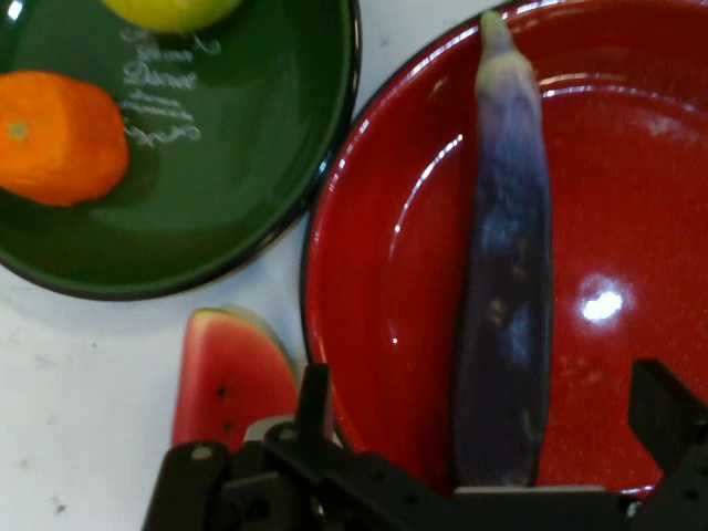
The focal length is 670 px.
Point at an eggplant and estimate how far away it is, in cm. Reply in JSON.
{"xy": [505, 334], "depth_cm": 26.7}
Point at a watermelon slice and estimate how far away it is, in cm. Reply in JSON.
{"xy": [237, 381], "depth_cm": 26.3}
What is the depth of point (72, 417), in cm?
34.0
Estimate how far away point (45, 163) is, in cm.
30.2
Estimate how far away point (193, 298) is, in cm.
33.2
